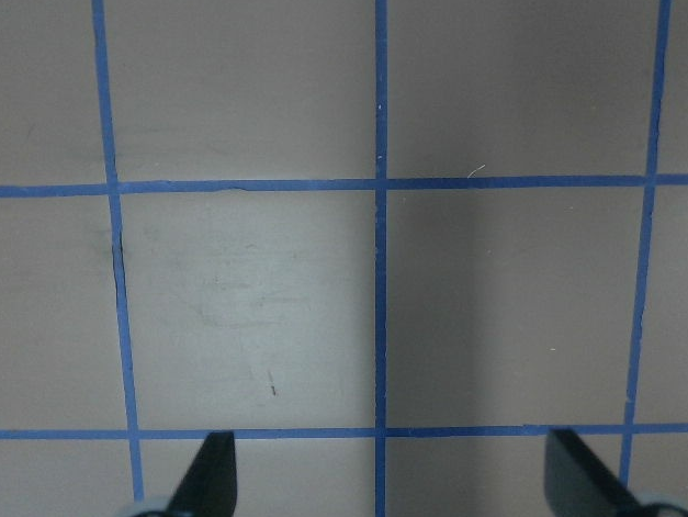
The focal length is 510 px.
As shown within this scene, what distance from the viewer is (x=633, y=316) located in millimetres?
472

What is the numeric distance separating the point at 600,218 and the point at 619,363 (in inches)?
5.56

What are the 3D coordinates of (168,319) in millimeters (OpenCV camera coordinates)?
(-165, 58, 478)

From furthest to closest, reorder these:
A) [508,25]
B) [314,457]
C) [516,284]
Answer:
[314,457] > [516,284] > [508,25]

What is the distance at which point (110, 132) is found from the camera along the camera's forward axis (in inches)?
17.71

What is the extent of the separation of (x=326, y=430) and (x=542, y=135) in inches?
13.39

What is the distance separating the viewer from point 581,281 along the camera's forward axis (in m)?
0.467

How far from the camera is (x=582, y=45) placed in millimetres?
433

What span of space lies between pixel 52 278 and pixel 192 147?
0.592ft

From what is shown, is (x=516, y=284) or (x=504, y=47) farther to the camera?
(x=516, y=284)

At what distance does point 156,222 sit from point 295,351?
0.175 metres

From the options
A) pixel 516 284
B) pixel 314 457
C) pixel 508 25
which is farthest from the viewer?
pixel 314 457

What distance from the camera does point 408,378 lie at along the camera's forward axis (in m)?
0.485

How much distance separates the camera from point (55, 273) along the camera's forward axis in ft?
1.548

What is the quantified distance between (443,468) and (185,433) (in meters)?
0.255

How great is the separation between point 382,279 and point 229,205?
0.154m

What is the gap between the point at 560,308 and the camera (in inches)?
18.56

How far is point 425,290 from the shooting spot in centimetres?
47.0

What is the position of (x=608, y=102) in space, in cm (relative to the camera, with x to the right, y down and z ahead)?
(23.1, -13.6, 44.0)

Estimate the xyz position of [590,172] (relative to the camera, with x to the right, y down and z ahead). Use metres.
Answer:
(0.220, -0.076, 0.450)

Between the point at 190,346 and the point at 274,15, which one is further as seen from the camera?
the point at 190,346

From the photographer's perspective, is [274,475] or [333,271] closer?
[333,271]

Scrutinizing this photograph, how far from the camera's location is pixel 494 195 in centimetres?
45.5
